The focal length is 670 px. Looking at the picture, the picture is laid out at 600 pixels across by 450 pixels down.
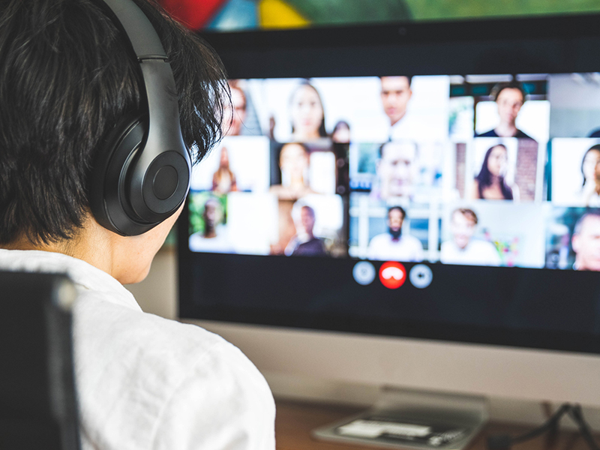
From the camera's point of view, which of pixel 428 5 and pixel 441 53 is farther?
pixel 428 5

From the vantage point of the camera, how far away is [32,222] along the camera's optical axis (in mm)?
518

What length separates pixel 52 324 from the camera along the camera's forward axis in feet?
0.81

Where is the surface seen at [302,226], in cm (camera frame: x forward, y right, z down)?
(112, 0, 0)

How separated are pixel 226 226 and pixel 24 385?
0.92m

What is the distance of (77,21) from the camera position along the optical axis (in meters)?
0.49

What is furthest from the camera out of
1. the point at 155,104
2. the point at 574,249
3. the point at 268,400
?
the point at 574,249

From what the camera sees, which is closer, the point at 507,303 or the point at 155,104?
the point at 155,104

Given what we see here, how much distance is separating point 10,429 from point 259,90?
2.96 feet

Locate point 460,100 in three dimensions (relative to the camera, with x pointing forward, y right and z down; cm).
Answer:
(101, 24, -19)

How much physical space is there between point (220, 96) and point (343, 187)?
0.45m

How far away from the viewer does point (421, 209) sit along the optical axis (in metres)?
1.05

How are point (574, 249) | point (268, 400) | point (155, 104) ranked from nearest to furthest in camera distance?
1. point (268, 400)
2. point (155, 104)
3. point (574, 249)

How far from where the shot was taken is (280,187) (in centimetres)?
112

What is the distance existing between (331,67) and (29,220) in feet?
2.16

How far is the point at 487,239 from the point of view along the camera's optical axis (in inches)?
40.1

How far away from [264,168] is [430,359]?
1.34ft

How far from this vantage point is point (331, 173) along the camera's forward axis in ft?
3.56

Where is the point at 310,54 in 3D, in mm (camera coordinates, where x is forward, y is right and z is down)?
(1084, 17, -275)

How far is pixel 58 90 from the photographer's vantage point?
47 centimetres

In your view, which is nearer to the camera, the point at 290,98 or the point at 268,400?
the point at 268,400

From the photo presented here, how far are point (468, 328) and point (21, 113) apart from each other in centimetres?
78

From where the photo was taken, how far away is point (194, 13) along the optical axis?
1.38m
